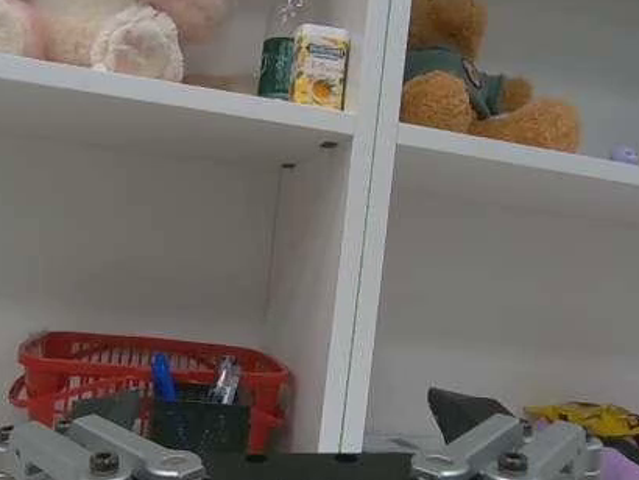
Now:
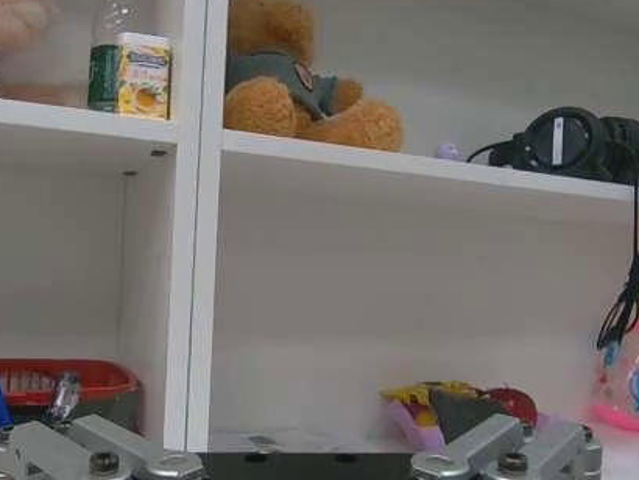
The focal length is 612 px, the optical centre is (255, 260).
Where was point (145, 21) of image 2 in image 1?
[318, 14]
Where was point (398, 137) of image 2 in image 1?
[575, 138]
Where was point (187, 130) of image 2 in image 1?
[364, 121]
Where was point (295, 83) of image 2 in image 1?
[464, 79]
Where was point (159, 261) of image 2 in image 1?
[323, 252]
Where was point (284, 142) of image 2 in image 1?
[458, 138]
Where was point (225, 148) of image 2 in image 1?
[399, 142]
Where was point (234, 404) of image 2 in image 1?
[371, 404]
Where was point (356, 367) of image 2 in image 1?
[499, 379]
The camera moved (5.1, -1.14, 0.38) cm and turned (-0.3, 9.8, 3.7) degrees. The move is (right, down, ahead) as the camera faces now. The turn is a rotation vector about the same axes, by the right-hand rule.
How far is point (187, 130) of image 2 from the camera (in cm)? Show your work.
Same point in image 1: (364, 121)
Lens distortion: small
With the camera's turn undone = (364, 121) rotated by (0.3, -9.8, -3.7) degrees = (249, 116)
Parallax in x = 249 - 187 = 62 px
Pixels from centre = 249 - 255 = -6 px
Depth = (focal length * move right - pixels from centre * move ahead) / parallax = (612 * 5.1 - (-6) * 0.38) / 62 = (3121.2 - (-2.28)) / 62 = 3123.48 / 62 = 50.4 cm
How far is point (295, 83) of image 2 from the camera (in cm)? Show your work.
Same point in image 1: (464, 79)
Lens distortion: small
With the camera's turn undone = (464, 79) rotated by (0.3, -9.8, -3.7) degrees = (341, 74)
Parallax in x = 341 - 295 = 46 px
Pixels from centre = 341 - 255 = 86 px
Depth = (focal length * move right - pixels from centre * move ahead) / parallax = (612 * 5.1 - 86 * 0.38) / 46 = (3121.2 - 32.68) / 46 = 3088.52 / 46 = 67.1 cm
